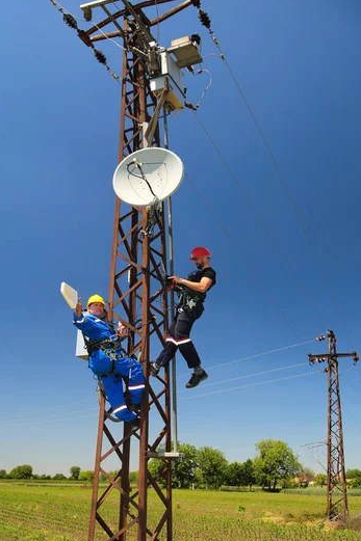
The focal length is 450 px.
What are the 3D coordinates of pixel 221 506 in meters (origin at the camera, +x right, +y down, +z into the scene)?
(3.87, 22.57, 41.86)

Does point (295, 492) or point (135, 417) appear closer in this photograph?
point (135, 417)

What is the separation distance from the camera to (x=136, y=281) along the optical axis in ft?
26.6

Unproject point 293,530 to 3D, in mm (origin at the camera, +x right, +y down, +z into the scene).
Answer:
(5855, 13433, 22516)

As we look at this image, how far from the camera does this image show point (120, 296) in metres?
7.99

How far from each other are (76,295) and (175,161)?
8.70 ft

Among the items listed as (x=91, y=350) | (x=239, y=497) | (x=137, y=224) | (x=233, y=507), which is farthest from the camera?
(x=239, y=497)

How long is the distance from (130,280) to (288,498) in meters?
57.1

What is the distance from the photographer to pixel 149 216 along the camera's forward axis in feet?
24.7

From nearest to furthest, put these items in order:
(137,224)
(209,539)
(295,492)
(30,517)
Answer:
(137,224) < (209,539) < (30,517) < (295,492)

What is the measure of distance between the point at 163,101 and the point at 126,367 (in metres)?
5.02

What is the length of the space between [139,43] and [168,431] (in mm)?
7413

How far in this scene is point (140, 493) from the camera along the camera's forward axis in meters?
6.56

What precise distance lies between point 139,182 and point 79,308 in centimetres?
245

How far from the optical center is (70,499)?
43.8 meters

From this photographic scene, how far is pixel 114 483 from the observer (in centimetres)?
690

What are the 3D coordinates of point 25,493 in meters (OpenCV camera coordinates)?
(-17.99, 25.95, 51.24)

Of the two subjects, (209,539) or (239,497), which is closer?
(209,539)

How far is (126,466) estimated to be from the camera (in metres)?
7.34

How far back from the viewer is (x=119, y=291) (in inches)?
316

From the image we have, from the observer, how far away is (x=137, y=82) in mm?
9132

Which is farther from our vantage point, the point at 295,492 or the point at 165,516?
the point at 295,492

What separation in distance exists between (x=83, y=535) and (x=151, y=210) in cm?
1973
